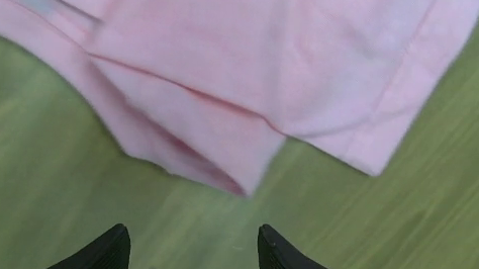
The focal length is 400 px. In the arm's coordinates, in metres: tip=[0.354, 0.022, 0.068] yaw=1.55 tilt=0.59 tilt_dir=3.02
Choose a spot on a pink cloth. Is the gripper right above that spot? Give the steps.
Pink cloth: at (212, 49)
Spot straight below the gripper: (189, 187)
Offset right in the picture ≈ 0.011 m
Offset up in the picture ≈ 0.065 m
Picture right, in the arm's axes = (cos(yaw), sin(yaw)) = (cos(1.55), sin(1.55)) = (0.021, 1.000)
Picture up, in the arm's axes = (-sin(yaw), cos(yaw)) = (-1.000, 0.021)
Move = offset right × picture right + offset up × picture up = 0.011 × (0.021, 1.000) + 0.065 × (-1.000, 0.021) = (-0.065, 0.012) m
Target = tip + move = (0.354, 0.022) + (-0.065, 0.012) = (0.289, 0.034) m
Distance to move = √((-0.065)² + 0.012²) = 0.066 m
Lined up (within 0.02 m)? 0.066 ≥ 0.02, so no
